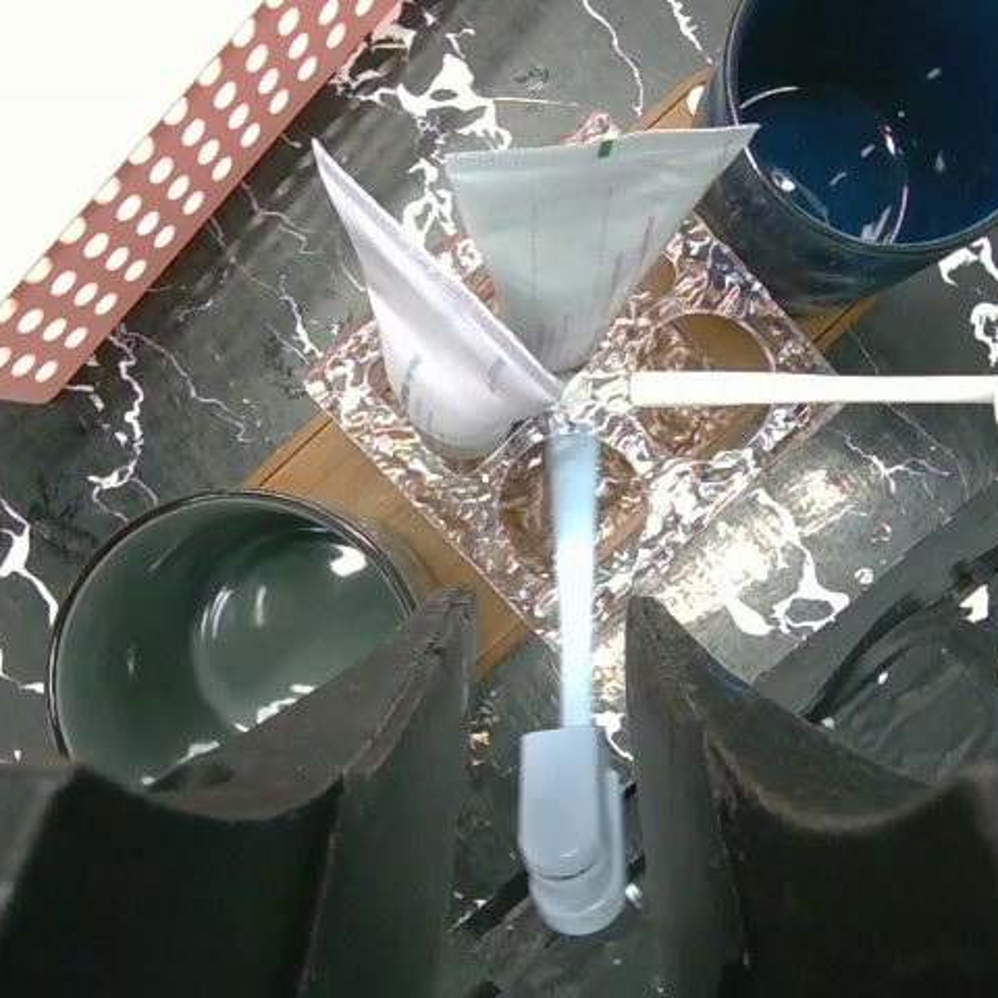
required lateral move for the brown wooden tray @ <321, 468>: left
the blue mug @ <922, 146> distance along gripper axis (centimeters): 18.9
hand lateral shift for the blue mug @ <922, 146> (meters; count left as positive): -0.118
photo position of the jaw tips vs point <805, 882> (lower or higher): higher
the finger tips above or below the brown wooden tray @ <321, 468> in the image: below
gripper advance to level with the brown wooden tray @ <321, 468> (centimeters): 11.7
